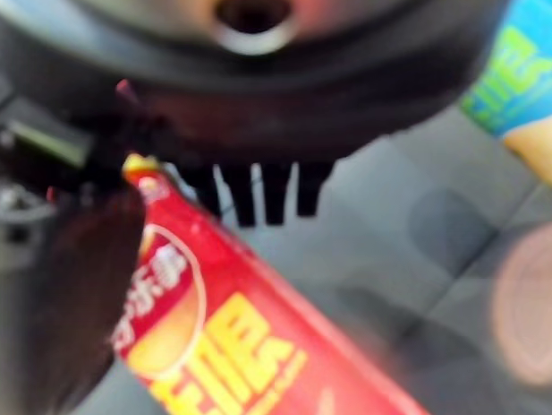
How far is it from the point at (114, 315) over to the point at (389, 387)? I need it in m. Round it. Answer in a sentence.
Going straight from the point at (114, 315) to the point at (389, 387) covers 0.09 m.
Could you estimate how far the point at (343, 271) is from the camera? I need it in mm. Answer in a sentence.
Seen from the camera, the point at (343, 271) lies at a depth of 261 mm.
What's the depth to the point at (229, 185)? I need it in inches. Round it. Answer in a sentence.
The depth of the point at (229, 185) is 4 in.
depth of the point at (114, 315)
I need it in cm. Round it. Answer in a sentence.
In camera coordinates, the point at (114, 315) has a depth of 9 cm.
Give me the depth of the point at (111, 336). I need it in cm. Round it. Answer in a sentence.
Looking through the camera, the point at (111, 336) is about 9 cm away.
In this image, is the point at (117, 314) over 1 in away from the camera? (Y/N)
Y
